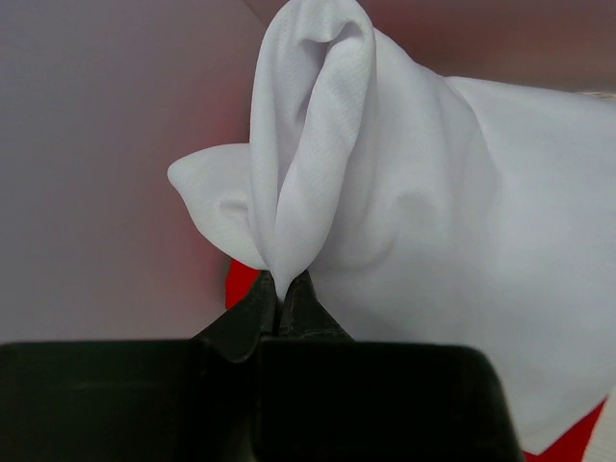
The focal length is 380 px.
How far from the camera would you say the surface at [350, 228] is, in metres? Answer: 0.154 m
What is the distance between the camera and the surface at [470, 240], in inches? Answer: 6.9 in
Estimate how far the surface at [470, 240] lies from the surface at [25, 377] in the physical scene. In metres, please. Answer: 0.176 m
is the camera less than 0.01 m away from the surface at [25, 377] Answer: No
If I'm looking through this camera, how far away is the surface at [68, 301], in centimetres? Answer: 20.5 cm
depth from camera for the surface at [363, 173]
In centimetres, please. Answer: 15.3 cm
